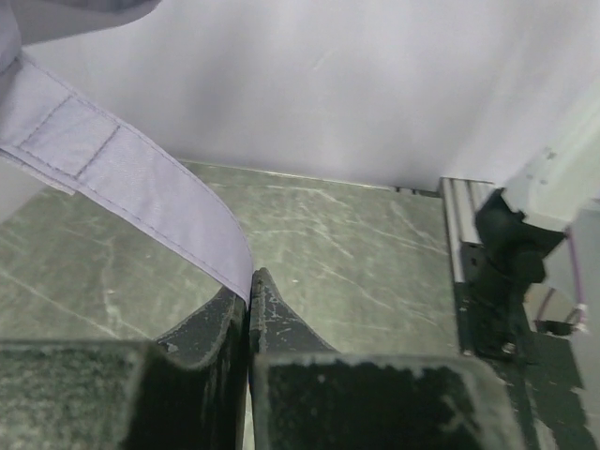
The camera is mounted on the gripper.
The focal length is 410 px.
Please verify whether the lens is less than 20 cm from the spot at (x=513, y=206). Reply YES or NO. NO
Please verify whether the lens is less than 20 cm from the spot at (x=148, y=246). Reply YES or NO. NO
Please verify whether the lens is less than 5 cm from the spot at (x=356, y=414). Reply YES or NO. YES
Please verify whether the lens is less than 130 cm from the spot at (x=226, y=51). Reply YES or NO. YES
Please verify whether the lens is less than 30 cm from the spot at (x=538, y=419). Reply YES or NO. NO
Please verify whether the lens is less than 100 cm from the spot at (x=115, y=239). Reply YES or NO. YES
